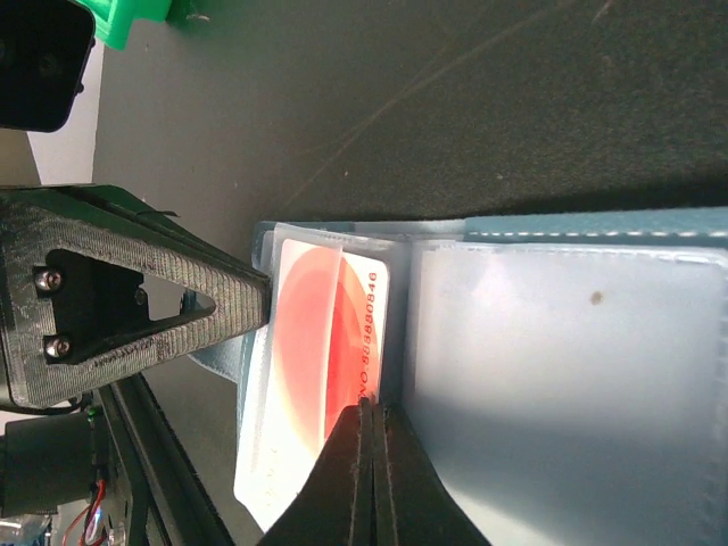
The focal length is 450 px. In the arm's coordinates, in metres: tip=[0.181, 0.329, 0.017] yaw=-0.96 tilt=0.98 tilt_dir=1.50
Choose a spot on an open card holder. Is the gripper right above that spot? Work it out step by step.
Open card holder: at (570, 341)
Where the gripper would land: (413, 420)
Error right in the picture ≈ 0.038 m
Error up in the picture ≈ 0.020 m
Picture right, in the arm's axes = (cos(yaw), sin(yaw)) = (cos(-0.96), sin(-0.96)) = (0.574, -0.819)
Picture up, in the arm's axes = (-sin(yaw), cos(yaw)) = (0.819, 0.574)
Move = error right × picture right + error up × picture up = 0.038 × (0.574, -0.819) + 0.020 × (0.819, 0.574) = (0.038, -0.020) m
New position = tip + move = (0.181, 0.329) + (0.038, -0.020) = (0.219, 0.309) m
Length of the move = √(0.038² + (-0.020)²) = 0.043 m
Lined up (within 0.02 m)? 0.043 ≥ 0.02, so no
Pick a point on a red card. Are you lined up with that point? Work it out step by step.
Red card: at (313, 341)
Where the gripper would land: (413, 420)
Error right in the picture ≈ -0.021 m
Error up in the picture ≈ 0.019 m
Picture right, in the arm's axes = (cos(yaw), sin(yaw)) = (cos(-0.96), sin(-0.96)) = (0.574, -0.819)
Picture up, in the arm's axes = (-sin(yaw), cos(yaw)) = (0.819, 0.574)
Move = error right × picture right + error up × picture up = -0.021 × (0.574, -0.819) + 0.019 × (0.819, 0.574) = (0.004, 0.028) m
New position = tip + move = (0.181, 0.329) + (0.004, 0.028) = (0.185, 0.357) m
Length of the move = √(0.004² + 0.028²) = 0.028 m
Lined up (within 0.02 m)? 0.028 ≥ 0.02, so no
